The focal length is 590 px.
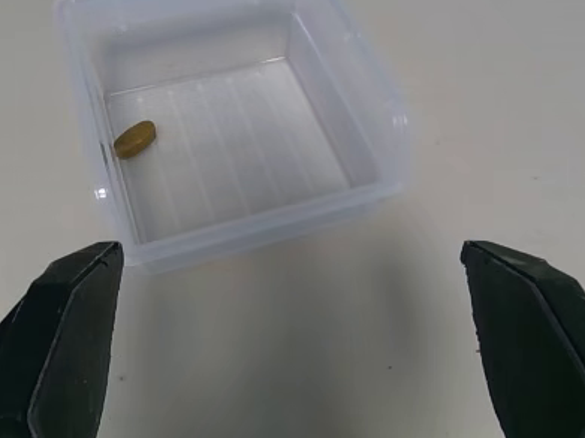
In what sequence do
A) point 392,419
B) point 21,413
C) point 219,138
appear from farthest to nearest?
point 219,138 > point 392,419 > point 21,413

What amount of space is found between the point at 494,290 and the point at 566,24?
0.727 ft

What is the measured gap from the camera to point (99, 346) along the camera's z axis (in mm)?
102

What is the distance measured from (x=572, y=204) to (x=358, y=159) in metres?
0.079

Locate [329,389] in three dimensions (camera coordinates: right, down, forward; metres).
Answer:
(0.011, 0.051, 0.178)

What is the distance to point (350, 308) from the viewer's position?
195 millimetres

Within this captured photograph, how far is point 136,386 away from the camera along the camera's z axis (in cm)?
17.4

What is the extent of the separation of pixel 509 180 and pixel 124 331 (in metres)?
0.151

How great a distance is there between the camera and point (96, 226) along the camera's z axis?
0.675 feet

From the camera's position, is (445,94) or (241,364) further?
(445,94)

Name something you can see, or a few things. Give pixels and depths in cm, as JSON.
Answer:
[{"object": "box", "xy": [225, 244], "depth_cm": 20.0}, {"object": "medicine", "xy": [133, 139], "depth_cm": 22.4}]

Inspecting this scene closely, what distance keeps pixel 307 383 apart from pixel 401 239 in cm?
6.3

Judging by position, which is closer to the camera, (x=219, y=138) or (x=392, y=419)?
(x=392, y=419)

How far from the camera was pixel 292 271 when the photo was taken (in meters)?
0.201

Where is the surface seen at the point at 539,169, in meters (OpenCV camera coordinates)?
(0.094, -0.019, 0.233)

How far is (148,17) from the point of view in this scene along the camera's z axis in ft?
0.770

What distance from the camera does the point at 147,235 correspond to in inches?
8.06

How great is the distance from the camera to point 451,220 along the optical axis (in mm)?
217
